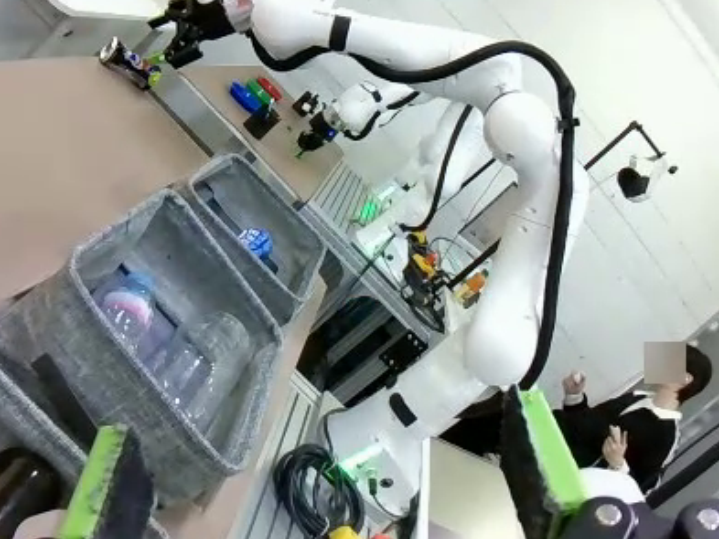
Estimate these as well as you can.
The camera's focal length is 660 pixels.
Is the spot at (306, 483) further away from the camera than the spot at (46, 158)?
yes
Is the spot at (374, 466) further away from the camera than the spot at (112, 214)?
yes
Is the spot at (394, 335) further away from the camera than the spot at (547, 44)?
no
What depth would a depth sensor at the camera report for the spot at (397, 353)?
231.0 centimetres
